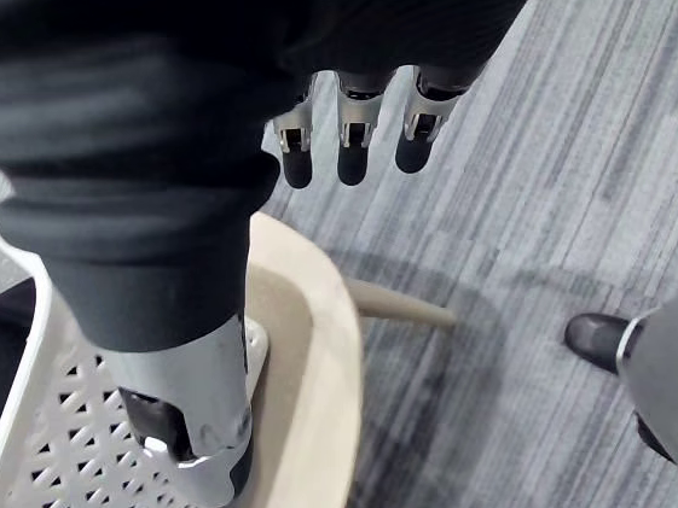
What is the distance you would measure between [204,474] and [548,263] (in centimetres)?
58.8

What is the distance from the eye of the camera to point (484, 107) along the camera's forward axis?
641mm

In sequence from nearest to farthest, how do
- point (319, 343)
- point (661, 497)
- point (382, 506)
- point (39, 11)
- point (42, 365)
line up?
point (39, 11) < point (42, 365) < point (319, 343) < point (661, 497) < point (382, 506)

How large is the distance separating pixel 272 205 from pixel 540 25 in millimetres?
572

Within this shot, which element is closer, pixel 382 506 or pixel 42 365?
pixel 42 365

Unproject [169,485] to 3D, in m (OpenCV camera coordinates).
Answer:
(-0.080, 0.111, 0.165)

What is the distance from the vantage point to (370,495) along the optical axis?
58.6cm

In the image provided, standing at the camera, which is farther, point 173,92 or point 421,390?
point 421,390

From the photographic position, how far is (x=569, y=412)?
1.671 feet

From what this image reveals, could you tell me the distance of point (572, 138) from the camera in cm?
58.0

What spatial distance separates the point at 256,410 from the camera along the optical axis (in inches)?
8.72

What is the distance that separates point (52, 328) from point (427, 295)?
561 millimetres

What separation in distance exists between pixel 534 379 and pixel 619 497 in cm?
16.2

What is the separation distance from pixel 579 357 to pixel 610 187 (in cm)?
24.5

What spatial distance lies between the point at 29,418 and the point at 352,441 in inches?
5.93

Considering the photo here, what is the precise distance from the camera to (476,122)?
641 mm

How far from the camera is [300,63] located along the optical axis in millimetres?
52

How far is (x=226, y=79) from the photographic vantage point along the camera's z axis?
0.04m

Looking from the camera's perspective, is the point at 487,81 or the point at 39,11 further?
the point at 487,81

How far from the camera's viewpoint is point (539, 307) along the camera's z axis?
21.70 inches

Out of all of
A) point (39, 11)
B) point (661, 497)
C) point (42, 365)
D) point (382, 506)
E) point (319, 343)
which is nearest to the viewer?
point (39, 11)

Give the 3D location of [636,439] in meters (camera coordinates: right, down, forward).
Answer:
(0.373, 0.235, 0.476)

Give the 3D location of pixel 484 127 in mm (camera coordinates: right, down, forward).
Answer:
(240, -211, 635)
